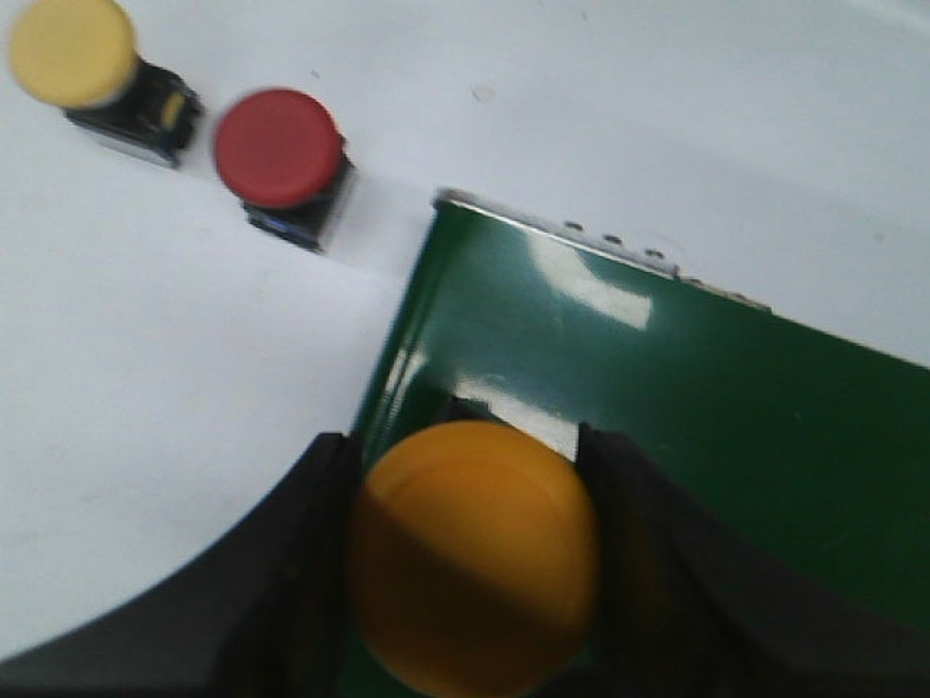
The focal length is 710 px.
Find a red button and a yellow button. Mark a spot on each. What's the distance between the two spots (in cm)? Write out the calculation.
Red button: at (279, 141), depth: about 21.8 cm
Yellow button: at (73, 47), depth: about 21.7 cm
Offset across the image: about 6.8 cm
Depth offset = 21.8 - 21.7 = 0.1 cm
Straight-line distance = sqrt(offset across the image^2 + depth offset^2) = sqrt(6.8^2 + 0.1^2) = 6.8 cm
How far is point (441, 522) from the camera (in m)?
0.103
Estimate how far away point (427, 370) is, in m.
0.217
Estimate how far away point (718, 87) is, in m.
0.308
